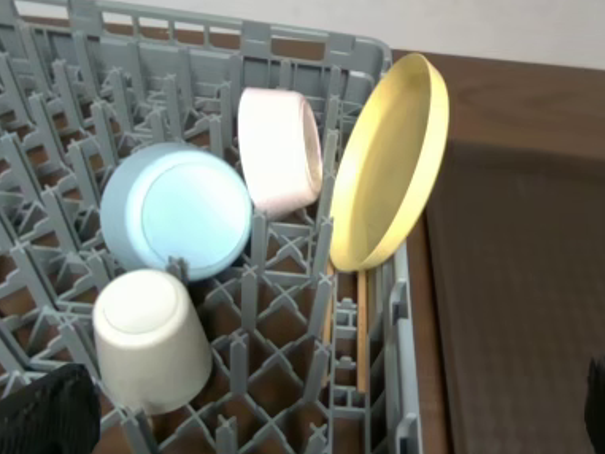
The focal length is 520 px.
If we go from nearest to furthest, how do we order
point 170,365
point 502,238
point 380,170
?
point 170,365
point 380,170
point 502,238

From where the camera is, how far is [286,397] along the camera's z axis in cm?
39.0

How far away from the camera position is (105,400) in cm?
37.2

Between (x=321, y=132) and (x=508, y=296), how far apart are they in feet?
0.890

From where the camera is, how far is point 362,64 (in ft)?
1.897

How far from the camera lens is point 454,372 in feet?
1.400

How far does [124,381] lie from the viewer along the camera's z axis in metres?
0.332

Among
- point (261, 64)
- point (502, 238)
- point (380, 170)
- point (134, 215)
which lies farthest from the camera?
point (261, 64)

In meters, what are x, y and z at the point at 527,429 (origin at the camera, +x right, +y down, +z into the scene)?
(0.179, 0.160, 0.402)

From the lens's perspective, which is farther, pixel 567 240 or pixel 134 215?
pixel 567 240

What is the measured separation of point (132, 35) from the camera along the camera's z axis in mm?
585

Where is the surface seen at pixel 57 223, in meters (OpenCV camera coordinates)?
(-0.193, -0.004, 0.421)

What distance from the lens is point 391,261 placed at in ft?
1.283

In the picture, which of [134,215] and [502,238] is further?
[502,238]

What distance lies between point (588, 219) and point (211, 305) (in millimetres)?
415

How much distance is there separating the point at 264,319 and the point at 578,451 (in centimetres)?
26.7

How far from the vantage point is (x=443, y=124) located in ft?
1.131

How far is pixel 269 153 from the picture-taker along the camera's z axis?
41.1 cm

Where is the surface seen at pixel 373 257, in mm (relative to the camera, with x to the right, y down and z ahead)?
(52, 22, 373)

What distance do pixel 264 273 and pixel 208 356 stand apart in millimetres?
93

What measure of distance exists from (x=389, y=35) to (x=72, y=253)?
1.691 feet

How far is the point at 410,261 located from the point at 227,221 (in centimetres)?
19.4

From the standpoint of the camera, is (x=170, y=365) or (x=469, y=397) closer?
(x=170, y=365)
